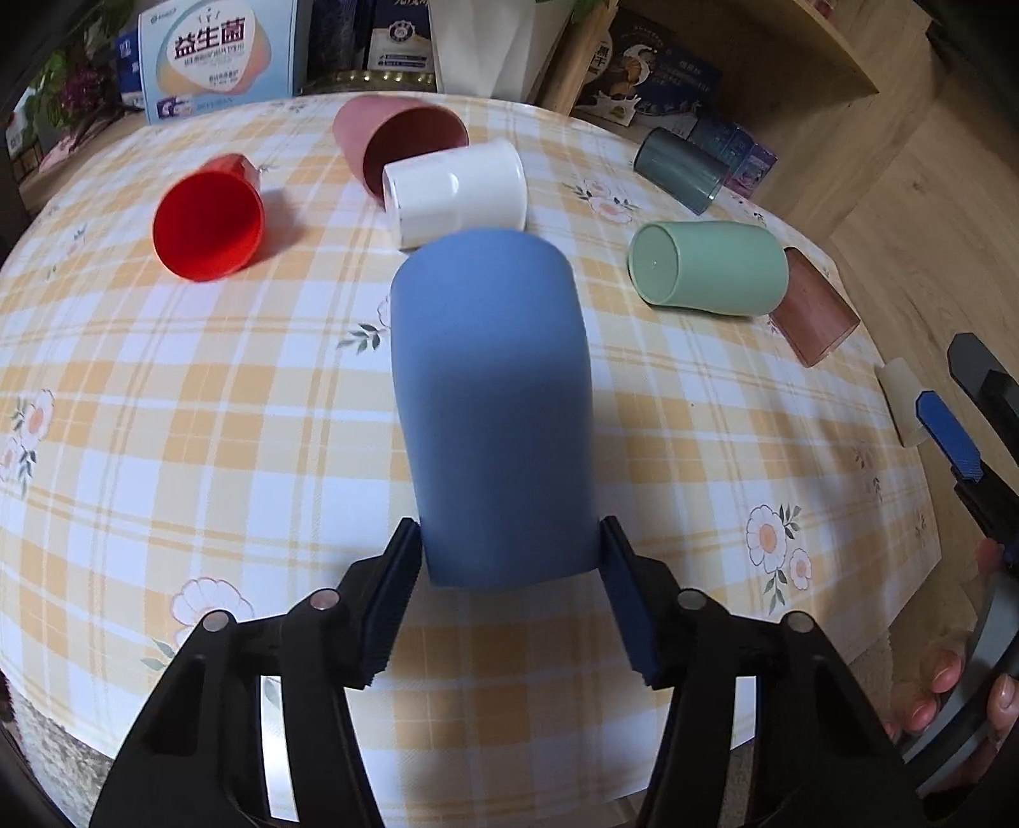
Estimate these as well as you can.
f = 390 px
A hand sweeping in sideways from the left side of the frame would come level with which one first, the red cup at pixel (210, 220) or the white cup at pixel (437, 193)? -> the red cup
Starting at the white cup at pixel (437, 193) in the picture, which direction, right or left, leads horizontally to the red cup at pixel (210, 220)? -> left
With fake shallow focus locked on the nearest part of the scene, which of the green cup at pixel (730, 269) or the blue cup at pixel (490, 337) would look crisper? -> the blue cup
